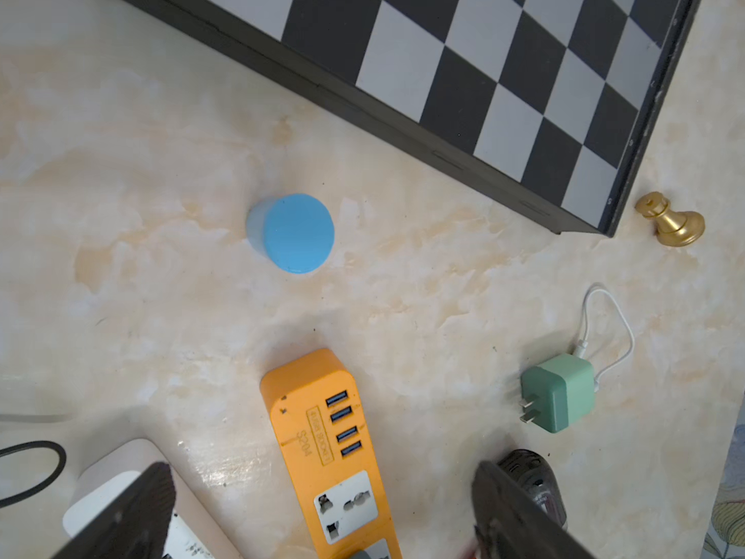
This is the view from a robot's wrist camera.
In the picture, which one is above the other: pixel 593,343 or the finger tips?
Pixel 593,343
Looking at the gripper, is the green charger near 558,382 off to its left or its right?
Right
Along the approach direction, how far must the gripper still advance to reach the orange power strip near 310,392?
About 7 cm
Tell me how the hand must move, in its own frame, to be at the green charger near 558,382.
17 cm right; 8 cm down; 13 cm forward
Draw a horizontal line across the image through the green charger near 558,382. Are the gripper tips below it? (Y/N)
Y
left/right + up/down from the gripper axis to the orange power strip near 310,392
1 cm left; 4 cm down
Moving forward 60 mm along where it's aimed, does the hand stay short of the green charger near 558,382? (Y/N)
Y
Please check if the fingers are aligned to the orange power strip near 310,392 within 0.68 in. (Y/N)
N
